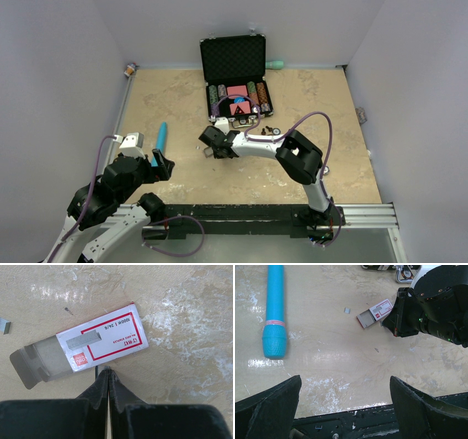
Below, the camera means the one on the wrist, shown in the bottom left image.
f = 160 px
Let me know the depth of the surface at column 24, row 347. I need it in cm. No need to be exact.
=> approximately 13 centimetres
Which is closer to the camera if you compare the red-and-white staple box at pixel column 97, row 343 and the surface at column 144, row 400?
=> the red-and-white staple box at pixel column 97, row 343
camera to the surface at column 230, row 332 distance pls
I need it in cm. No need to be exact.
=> approximately 14 centimetres
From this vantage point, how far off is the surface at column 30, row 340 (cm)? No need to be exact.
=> approximately 14 centimetres
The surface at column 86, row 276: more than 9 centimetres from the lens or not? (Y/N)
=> Y
